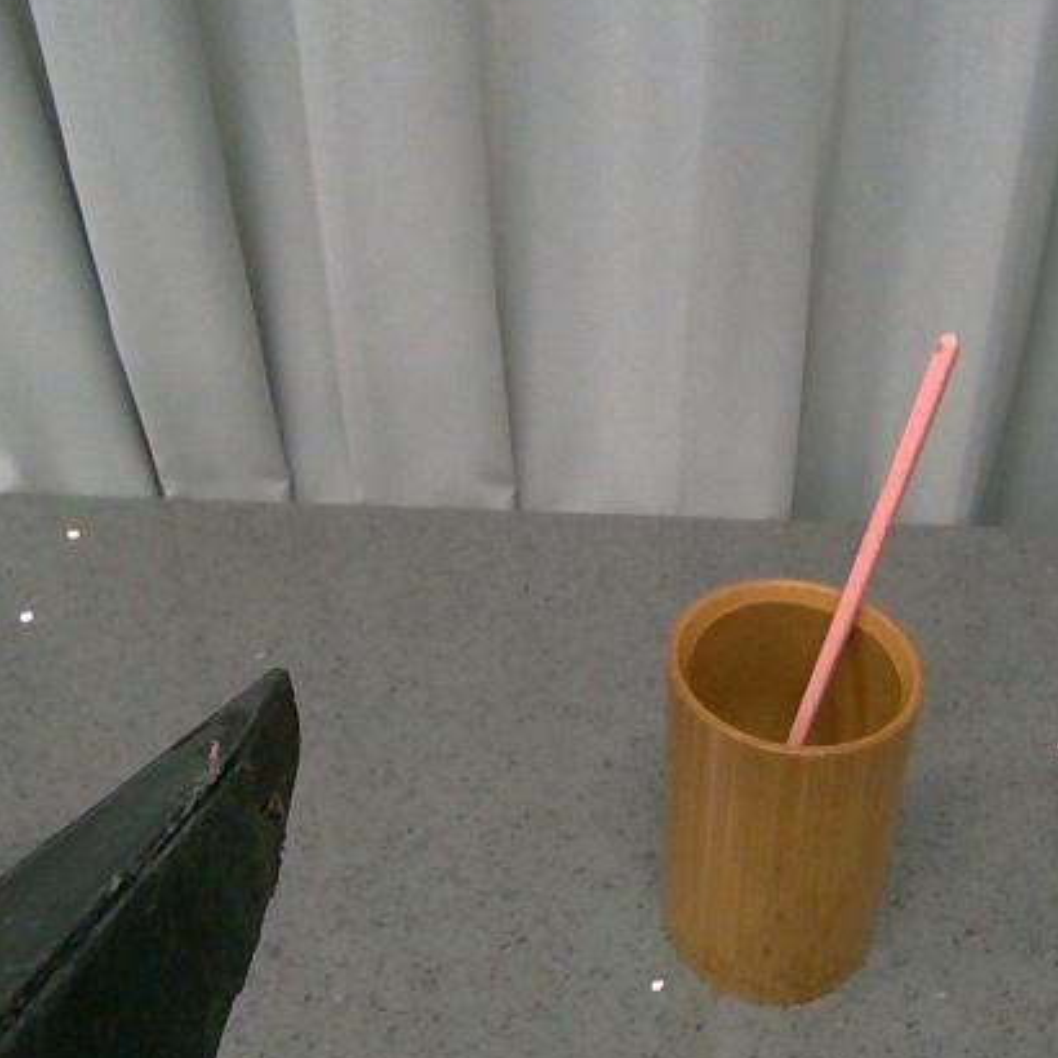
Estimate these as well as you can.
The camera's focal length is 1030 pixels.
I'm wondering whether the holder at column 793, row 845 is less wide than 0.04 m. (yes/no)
no
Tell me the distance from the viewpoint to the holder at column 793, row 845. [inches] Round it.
12 in
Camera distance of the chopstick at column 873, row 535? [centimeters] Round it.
34 cm
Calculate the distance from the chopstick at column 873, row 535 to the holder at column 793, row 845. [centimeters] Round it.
10 cm
